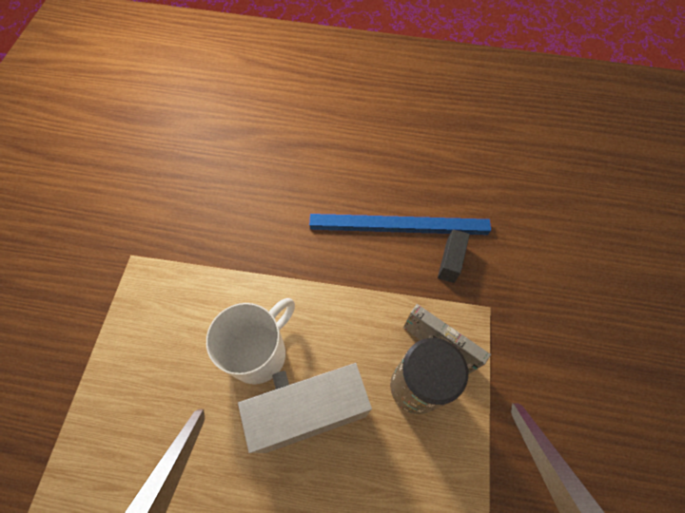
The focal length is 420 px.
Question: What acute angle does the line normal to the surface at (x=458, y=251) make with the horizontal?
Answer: ~90°.

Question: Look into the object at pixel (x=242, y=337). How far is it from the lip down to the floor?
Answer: ~3 in.

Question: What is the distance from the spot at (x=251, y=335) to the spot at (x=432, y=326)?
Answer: ~9 in.

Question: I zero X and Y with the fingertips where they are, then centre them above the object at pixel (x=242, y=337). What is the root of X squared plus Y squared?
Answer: ~6 in.

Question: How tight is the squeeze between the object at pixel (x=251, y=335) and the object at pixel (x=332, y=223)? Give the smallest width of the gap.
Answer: ~5 in.

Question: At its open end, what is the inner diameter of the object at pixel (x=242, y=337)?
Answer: ~3 in.

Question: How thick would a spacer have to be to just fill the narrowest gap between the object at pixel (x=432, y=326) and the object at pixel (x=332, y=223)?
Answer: ~5 in.

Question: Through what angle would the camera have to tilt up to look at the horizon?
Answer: ~65°.

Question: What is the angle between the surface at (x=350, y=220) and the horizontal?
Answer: ~1°.

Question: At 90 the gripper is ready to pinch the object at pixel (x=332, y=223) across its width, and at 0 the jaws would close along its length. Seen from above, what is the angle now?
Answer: ~3°.

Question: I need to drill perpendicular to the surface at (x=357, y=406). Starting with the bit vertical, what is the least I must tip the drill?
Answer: ~0°.

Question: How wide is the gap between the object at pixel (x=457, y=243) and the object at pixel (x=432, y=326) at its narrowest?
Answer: ~3 in.

